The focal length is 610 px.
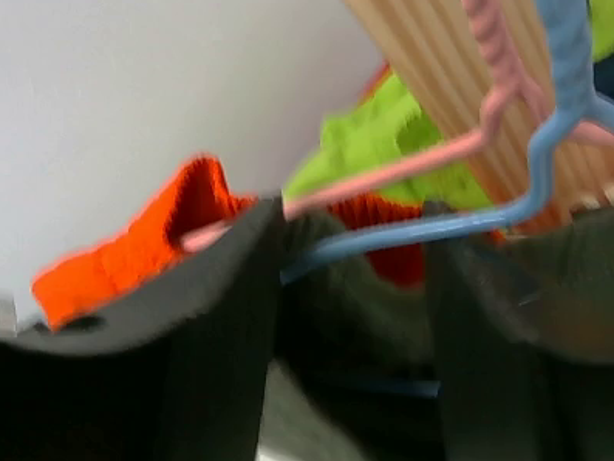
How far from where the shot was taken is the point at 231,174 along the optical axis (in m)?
0.78

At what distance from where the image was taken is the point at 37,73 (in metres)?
0.60

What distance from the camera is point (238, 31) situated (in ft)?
2.33

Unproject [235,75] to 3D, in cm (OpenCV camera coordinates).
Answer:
(-8.9, -19.7, 73.0)

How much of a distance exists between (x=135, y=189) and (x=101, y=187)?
40 mm

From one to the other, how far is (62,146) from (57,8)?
0.465ft

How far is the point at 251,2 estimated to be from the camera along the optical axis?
70.1 centimetres

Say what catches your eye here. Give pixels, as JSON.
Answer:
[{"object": "blue hanger", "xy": [552, 37]}, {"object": "pink hanger", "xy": [469, 5]}]

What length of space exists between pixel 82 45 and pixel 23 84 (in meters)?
0.07

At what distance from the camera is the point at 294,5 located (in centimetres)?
73.7

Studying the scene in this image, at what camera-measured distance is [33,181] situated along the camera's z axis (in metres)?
0.64

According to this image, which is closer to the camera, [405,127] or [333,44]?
[405,127]

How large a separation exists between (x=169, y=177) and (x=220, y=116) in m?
0.10

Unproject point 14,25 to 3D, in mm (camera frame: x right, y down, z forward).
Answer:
(-281, -197, 570)

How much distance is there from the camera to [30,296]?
0.69 meters

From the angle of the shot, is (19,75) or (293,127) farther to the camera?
(293,127)

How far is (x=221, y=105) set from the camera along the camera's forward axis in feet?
2.41
